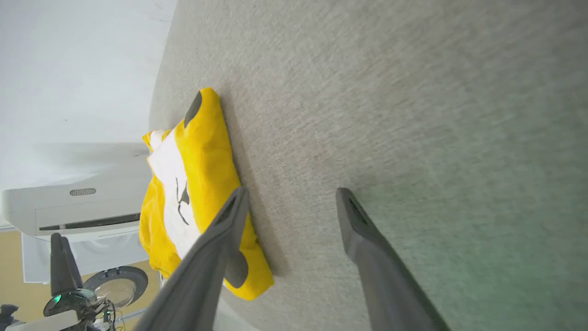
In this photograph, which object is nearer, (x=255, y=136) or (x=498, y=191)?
(x=498, y=191)

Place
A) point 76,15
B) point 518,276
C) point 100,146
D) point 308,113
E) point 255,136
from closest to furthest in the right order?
point 518,276 → point 308,113 → point 255,136 → point 76,15 → point 100,146

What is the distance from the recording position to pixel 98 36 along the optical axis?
499 mm

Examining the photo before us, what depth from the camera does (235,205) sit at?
93 millimetres

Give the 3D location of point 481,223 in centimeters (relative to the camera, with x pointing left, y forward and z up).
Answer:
(-5.9, 6.9, -1.9)

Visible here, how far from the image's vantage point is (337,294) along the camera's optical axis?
120 mm

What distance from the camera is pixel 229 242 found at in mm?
81

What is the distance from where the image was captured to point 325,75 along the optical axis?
0.341 feet

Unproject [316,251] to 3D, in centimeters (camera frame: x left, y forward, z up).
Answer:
(-1.3, 12.6, -4.9)

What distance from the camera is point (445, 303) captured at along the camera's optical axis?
0.264ft

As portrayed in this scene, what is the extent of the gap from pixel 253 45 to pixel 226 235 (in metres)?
0.120

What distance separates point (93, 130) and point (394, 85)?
3.601 ft

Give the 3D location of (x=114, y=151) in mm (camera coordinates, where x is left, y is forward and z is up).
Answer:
(834, 1043, 56)

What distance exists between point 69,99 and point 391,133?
927mm

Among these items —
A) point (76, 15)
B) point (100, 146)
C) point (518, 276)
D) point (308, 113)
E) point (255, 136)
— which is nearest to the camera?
point (518, 276)

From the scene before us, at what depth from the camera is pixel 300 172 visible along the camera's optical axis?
125 mm

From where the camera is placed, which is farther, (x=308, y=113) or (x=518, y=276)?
(x=308, y=113)

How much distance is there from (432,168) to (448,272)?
1.48 inches

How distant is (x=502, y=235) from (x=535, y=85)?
43 millimetres

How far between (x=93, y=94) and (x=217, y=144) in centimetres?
76.0

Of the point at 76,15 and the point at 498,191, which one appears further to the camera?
the point at 76,15

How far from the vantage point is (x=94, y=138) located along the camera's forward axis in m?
0.885

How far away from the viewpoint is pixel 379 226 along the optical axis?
9.5cm
